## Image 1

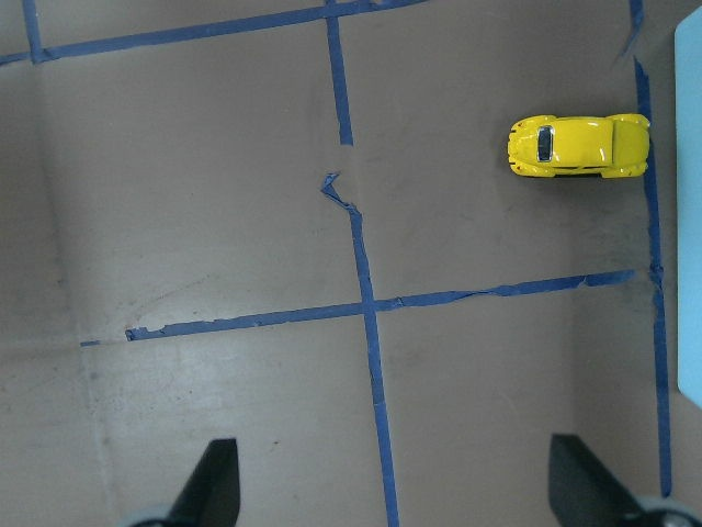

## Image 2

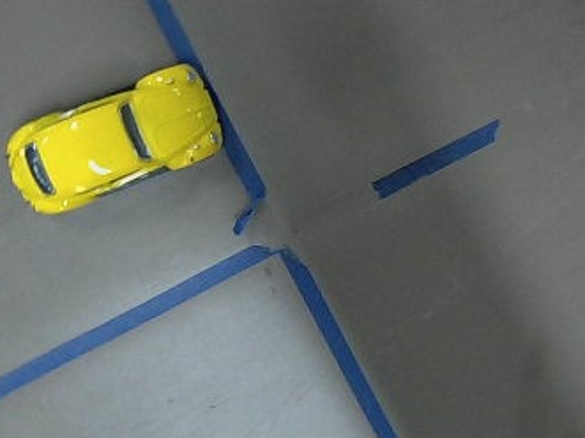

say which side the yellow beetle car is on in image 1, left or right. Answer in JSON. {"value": "right"}
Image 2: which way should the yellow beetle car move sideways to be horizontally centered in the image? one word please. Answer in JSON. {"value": "right"}
